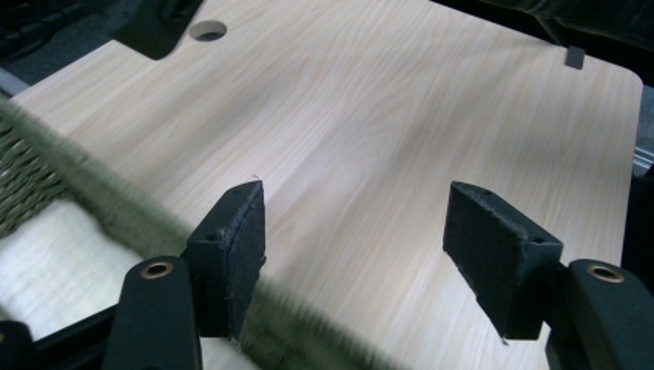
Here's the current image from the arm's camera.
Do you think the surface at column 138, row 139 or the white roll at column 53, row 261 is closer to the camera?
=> the white roll at column 53, row 261
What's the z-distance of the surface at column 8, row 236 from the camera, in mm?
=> 274 mm
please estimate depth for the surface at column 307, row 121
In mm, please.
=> 362 mm
